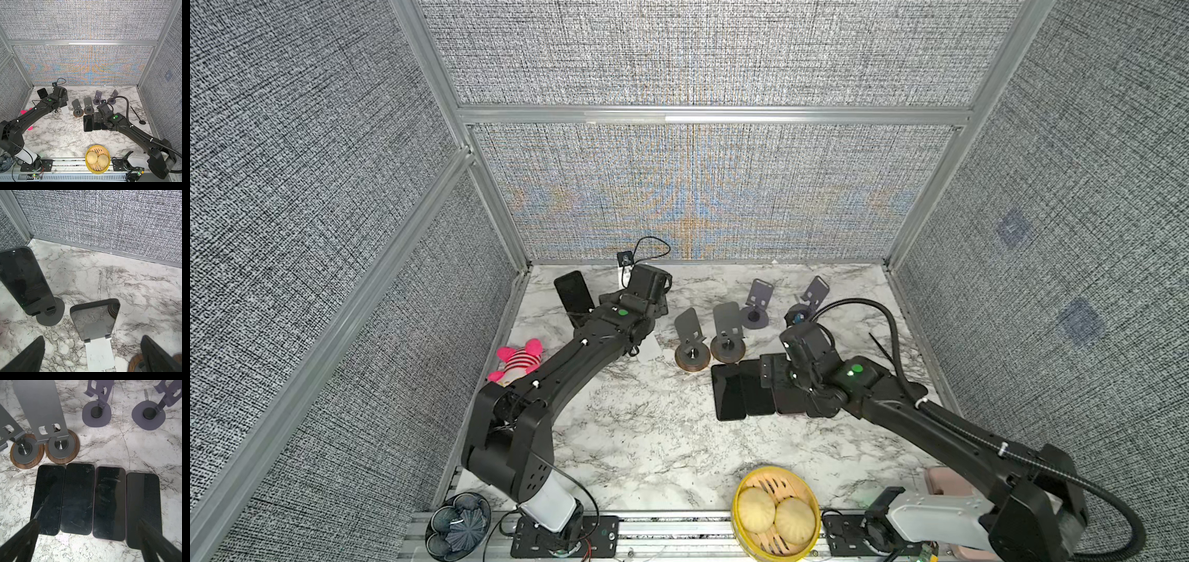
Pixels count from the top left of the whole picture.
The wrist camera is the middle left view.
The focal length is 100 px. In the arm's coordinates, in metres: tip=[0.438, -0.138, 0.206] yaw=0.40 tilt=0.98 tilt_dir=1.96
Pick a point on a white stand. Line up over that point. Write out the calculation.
White stand: at (99, 353)
Where the gripper would land: (89, 344)
Error right in the image ≈ 0.025 m
Error up in the image ≈ -0.020 m
Image right, in the arm's axes = (cos(yaw), sin(yaw)) = (cos(0.40), sin(0.40)) = (0.921, 0.389)
Image up, in the arm's axes = (-sin(yaw), cos(yaw)) = (-0.389, 0.921)
Move = error right × image right + error up × image up = 0.025 × (0.921, 0.389) + (-0.020) × (-0.389, 0.921) = (0.031, -0.009) m
Target = tip + move = (0.438, -0.138) + (0.031, -0.009) = (0.469, -0.147) m
Distance to move = √(0.031² + (-0.009)²) = 0.032 m
Lined up to begin with (within 0.02 m)? 0.032 ≥ 0.02, so no
